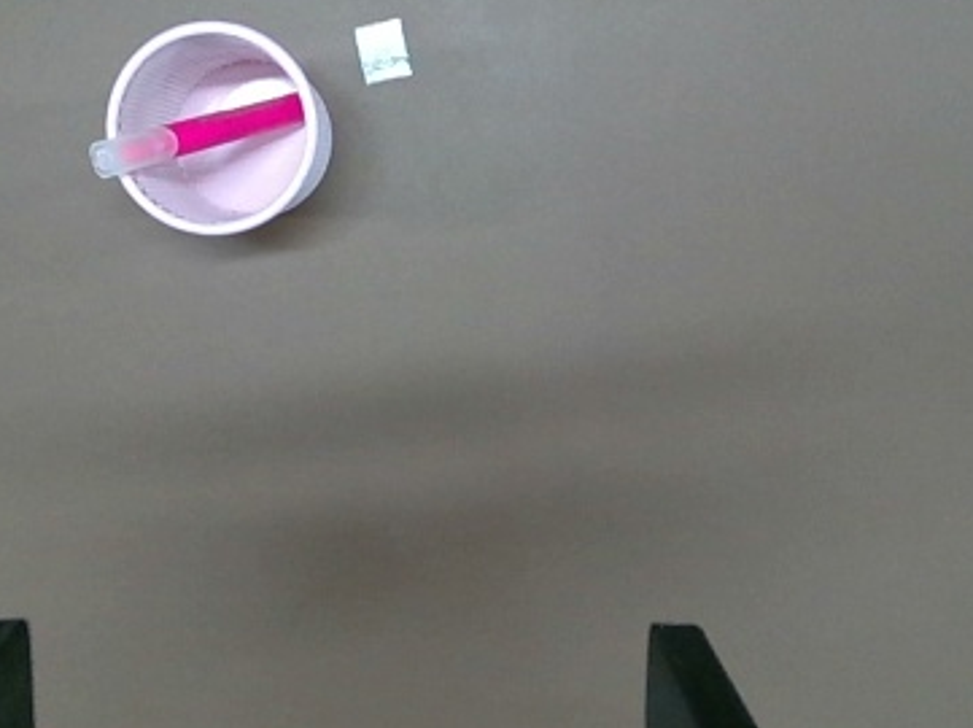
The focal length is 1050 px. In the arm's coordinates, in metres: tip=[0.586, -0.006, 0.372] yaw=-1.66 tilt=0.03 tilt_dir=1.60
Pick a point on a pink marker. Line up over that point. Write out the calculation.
Pink marker: at (128, 152)
Spot straight below the gripper: (410, 304)
Gap right in the image: about -0.117 m
Gap up in the image: about 0.081 m
Image right, in the arm's axes = (cos(yaw), sin(yaw)) = (cos(-1.66), sin(-1.66)) = (-0.089, -0.996)
Image up, in the arm's axes = (-sin(yaw), cos(yaw)) = (0.996, -0.089)
Move = gap right * image right + gap up * image up = -0.117 * (-0.089, -0.996) + 0.081 * (0.996, -0.089) = (0.091, 0.109) m
Target = tip + move = (0.586, -0.006) + (0.091, 0.109) = (0.677, 0.103) m
Length of the move = sqrt(0.091^2 + 0.109^2) = 0.142 m
Lined up already (within 0.02 m)? 0.142 >= 0.02, so no
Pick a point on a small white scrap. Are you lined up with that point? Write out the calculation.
Small white scrap: at (381, 39)
Spot straight below the gripper: (410, 304)
Gap right in the image: about -0.011 m
Gap up in the image: about 0.136 m
Image right, in the arm's axes = (cos(yaw), sin(yaw)) = (cos(-1.66), sin(-1.66)) = (-0.089, -0.996)
Image up, in the arm's axes = (-sin(yaw), cos(yaw)) = (0.996, -0.089)
Move = gap right * image right + gap up * image up = -0.011 * (-0.089, -0.996) + 0.136 * (0.996, -0.089) = (0.136, -0.001) m
Target = tip + move = (0.586, -0.006) + (0.136, -0.001) = (0.722, -0.007) m
Length of the move = sqrt(0.136^2 + (-0.001)^2) = 0.136 m
Lined up (within 0.02 m)? 0.136 >= 0.02, so no
